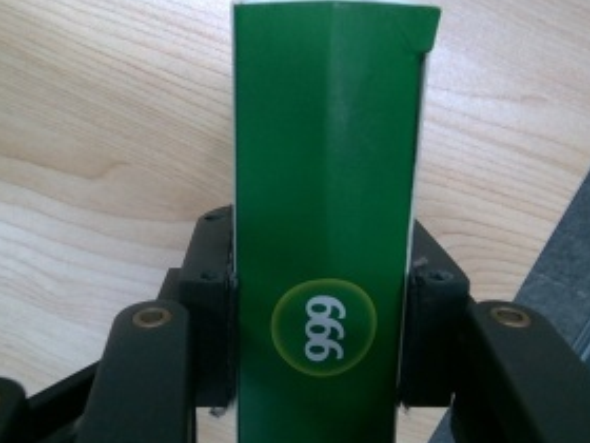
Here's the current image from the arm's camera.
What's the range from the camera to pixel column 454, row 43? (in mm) Around 197 mm
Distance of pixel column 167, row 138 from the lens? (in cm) Around 19.9 cm
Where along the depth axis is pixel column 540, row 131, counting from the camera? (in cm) Around 21.0 cm
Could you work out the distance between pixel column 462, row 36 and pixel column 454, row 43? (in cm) Around 0.4 cm
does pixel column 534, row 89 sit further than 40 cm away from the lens Nope
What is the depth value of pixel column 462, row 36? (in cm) Around 19.7 cm
